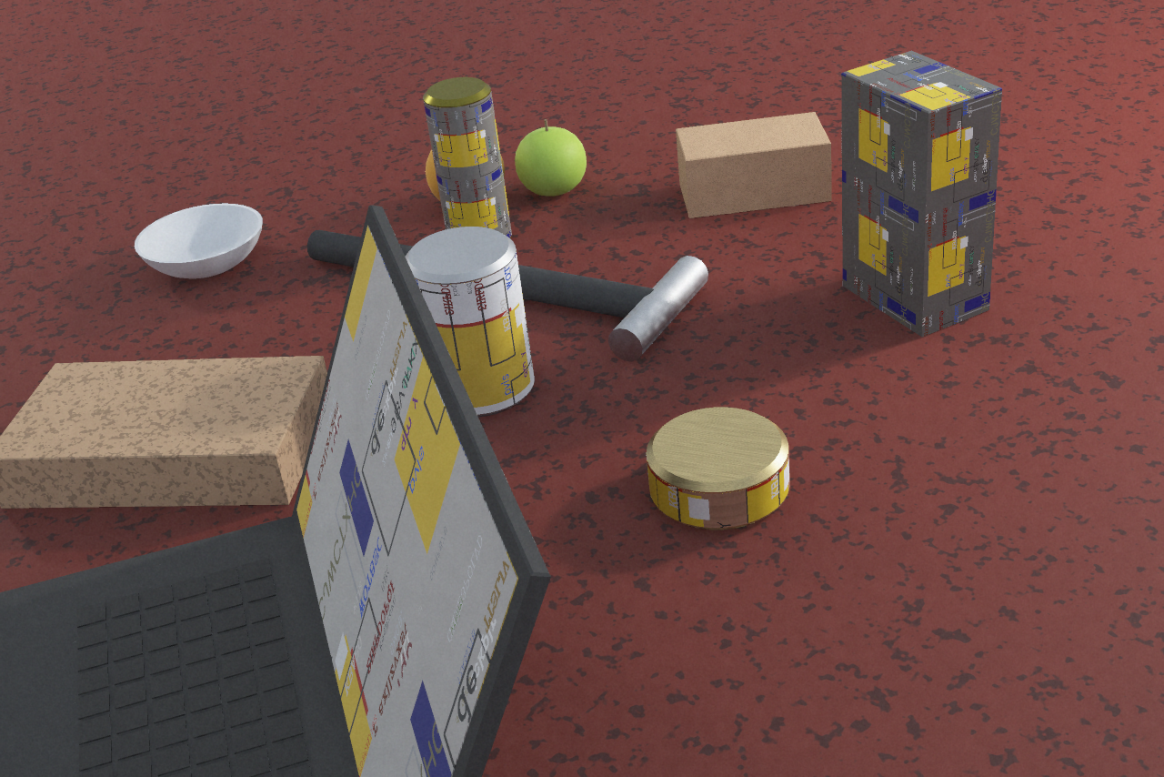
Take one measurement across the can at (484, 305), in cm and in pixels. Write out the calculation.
True size ≈ 12.2 cm
Endpoints: (450, 230), (526, 396)
Apparent size = √((526 - 450)² + (396 - 230)²) = 183 px
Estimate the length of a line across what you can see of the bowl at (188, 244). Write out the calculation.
True size ≈ 10.0 cm
Endpoints: (141, 257), (261, 226)
Apparent size = √((261 - 141)² + (257 - 226)²) = 124 px
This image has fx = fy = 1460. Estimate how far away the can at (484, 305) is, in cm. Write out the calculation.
Distance = focal length · true size / apparent size = 1460 · 12.2 / 183 = 97.3 cm
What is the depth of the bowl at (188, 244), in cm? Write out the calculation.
Distance = focal length · true size / apparent size = 1460 · 10.0 / 124 = 117.7 cm
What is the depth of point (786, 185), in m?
1.185
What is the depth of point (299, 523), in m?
0.874
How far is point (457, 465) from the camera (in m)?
0.617
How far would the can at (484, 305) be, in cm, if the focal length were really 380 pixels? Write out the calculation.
Distance = focal length · true size / apparent size = 380 · 12.2 / 183 = 25.3 cm
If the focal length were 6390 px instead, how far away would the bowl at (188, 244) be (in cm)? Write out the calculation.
Distance = focal length · true size / apparent size = 6390 · 10.0 / 124 = 515.3 cm
